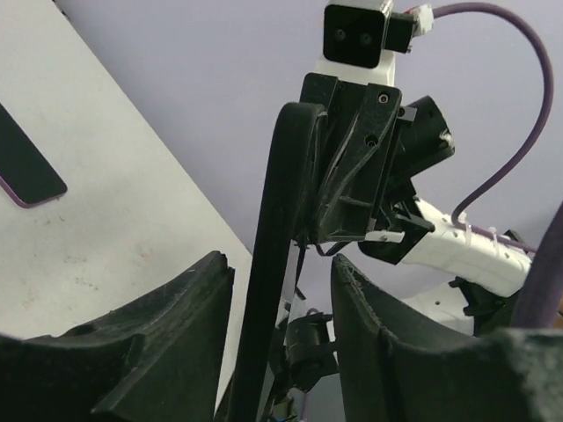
Depth reading at the point at (152, 286)? No need to be exact.
Answer: 53 cm
Now determine: the point at (330, 113) or the point at (400, 70), which is farther from the camera?
Answer: The point at (400, 70)
If you measured from the camera, would the point at (131, 178) or the point at (167, 376) be closer?
Answer: The point at (167, 376)
By what amount is the point at (488, 162) deeper than the point at (16, 305)? No need to be exact.
Answer: 39 cm
